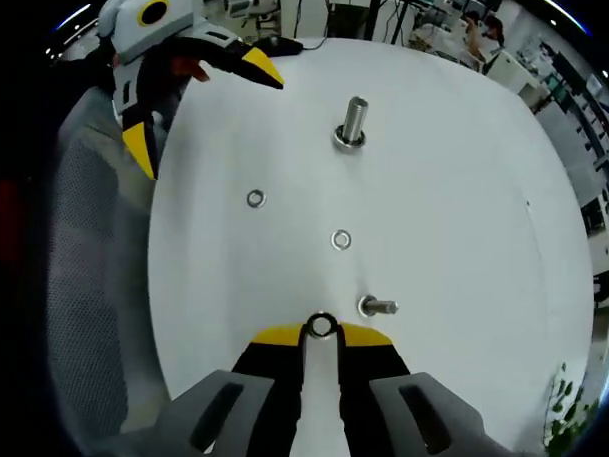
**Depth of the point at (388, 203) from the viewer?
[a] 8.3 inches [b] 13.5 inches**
a

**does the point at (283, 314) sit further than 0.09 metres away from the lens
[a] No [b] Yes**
b

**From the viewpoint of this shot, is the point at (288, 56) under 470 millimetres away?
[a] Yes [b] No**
a

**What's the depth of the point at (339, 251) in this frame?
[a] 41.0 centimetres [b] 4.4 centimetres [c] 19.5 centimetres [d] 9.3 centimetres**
c

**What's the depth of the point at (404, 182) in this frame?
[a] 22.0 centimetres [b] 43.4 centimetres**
a

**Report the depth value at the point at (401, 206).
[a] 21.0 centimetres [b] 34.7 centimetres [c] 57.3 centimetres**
a

